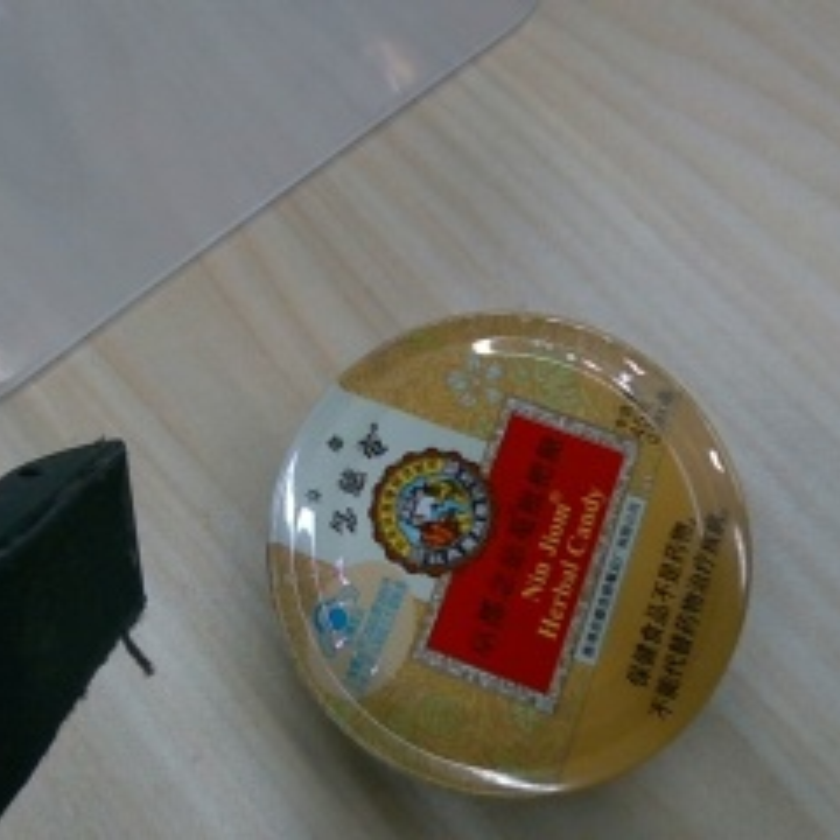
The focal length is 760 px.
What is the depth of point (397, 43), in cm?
16.0
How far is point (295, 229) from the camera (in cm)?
14.8
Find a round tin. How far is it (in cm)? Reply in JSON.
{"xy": [505, 547], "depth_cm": 10.9}
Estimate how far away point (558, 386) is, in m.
0.115
